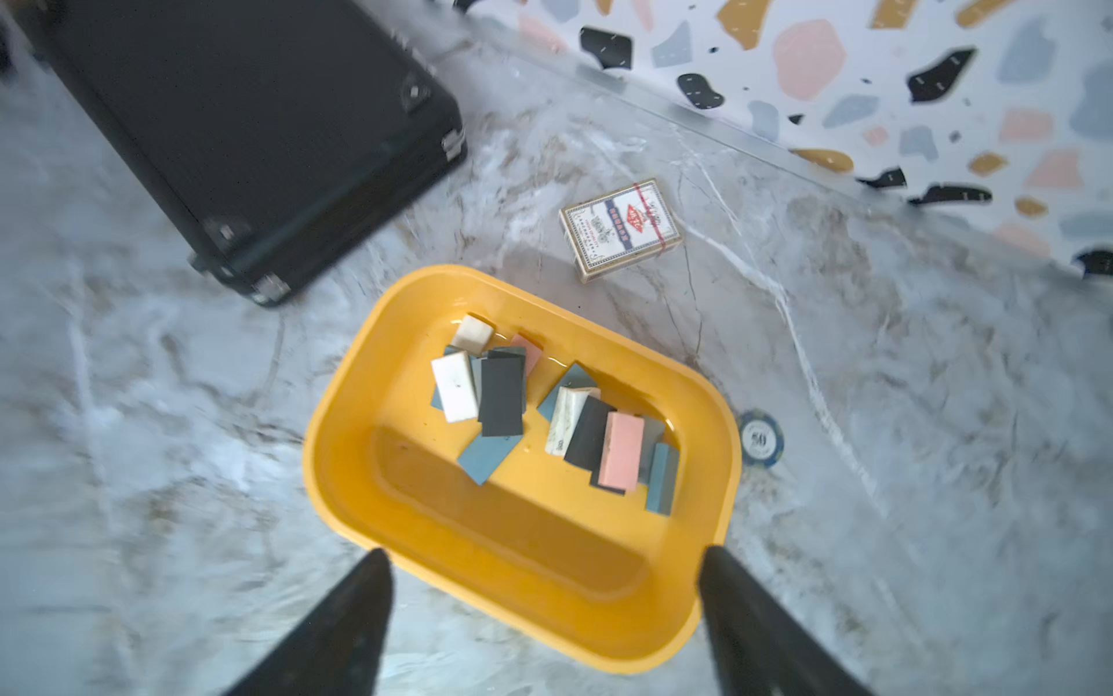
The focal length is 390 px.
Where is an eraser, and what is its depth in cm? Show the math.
Location: (502, 395)
Edges: (500, 436), (503, 352)
Size in the image = sqrt((503 - 500)^2 + (436 - 352)^2) = 84 px
Actual size ≈ 5.1 cm
Depth = focal length * actual size / size in the image = 390 * 5.1 / 84 = 23.7 cm
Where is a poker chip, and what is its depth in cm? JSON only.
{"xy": [761, 438], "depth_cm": 29.8}
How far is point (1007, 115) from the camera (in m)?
0.292
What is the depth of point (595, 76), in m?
0.390
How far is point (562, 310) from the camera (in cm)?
24.8
